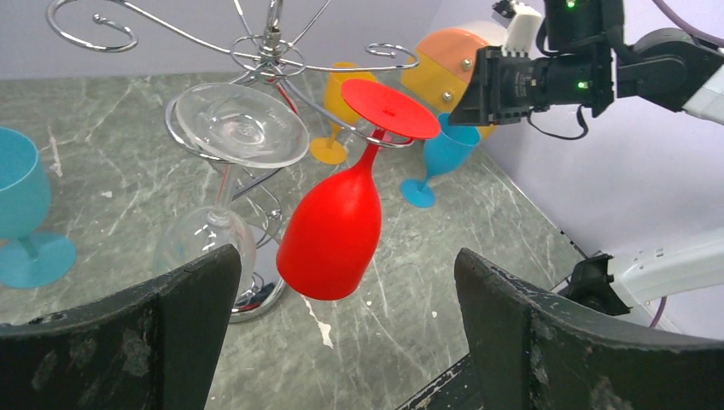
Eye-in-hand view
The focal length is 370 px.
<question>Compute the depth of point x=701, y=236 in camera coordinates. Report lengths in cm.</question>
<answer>45.3 cm</answer>
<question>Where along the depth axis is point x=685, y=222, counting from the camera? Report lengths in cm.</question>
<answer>68.8 cm</answer>
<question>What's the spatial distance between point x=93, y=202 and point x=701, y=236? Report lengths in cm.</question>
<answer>78.7 cm</answer>
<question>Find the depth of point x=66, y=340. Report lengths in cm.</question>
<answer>6.1 cm</answer>
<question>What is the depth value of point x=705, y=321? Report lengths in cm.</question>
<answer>70.2 cm</answer>
